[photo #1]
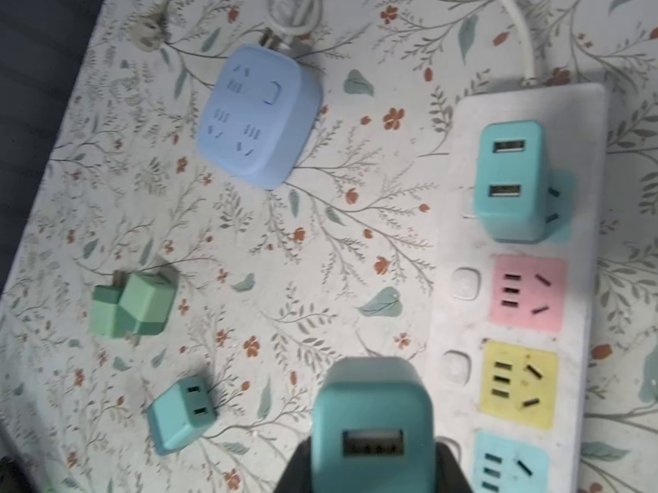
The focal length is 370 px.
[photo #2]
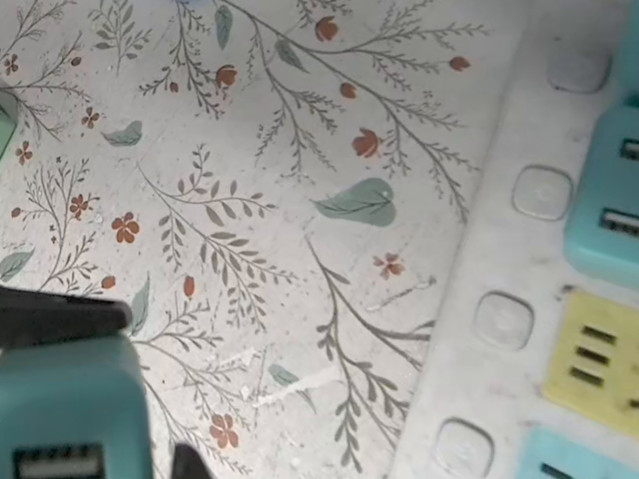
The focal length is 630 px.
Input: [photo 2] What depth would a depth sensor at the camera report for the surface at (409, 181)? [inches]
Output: approx. 11.7 inches
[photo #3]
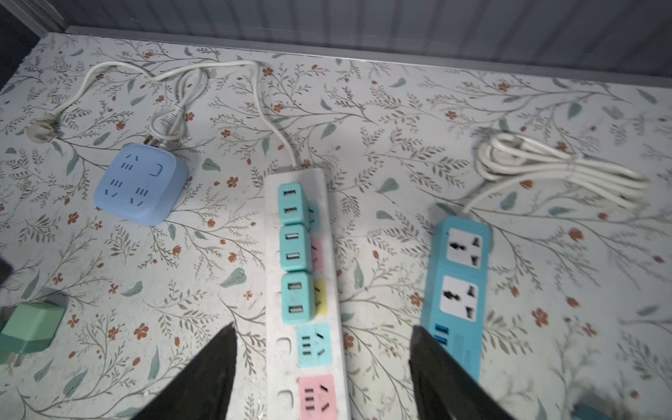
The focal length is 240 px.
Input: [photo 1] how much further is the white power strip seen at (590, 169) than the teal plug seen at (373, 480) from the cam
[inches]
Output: approx. 3.7 inches
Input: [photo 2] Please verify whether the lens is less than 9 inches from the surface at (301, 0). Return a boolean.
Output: false
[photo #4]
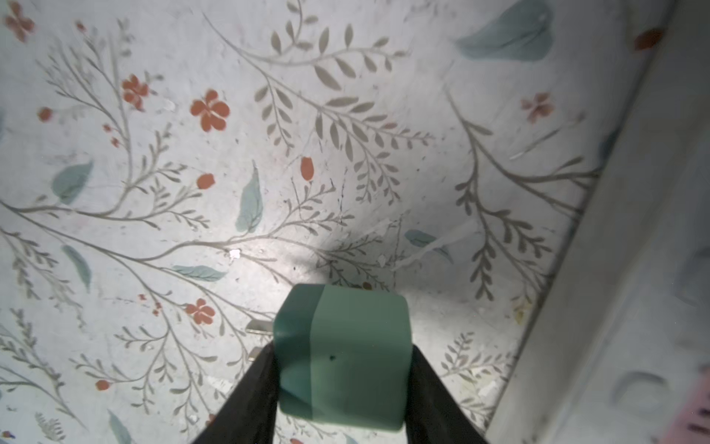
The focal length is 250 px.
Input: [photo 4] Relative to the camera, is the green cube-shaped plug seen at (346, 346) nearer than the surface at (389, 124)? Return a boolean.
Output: true
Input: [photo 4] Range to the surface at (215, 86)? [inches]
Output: approx. 4.2 inches
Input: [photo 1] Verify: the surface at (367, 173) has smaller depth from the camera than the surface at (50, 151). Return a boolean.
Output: true
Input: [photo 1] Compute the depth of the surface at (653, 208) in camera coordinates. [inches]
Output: approx. 6.8 inches
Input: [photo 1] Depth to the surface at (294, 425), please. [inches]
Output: approx. 10.9 inches
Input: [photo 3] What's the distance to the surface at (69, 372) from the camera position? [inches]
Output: approx. 10.8 inches
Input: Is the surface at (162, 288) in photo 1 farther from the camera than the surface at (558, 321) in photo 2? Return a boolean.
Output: true
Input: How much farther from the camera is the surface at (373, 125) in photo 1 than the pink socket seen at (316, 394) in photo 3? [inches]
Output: 2.2 inches
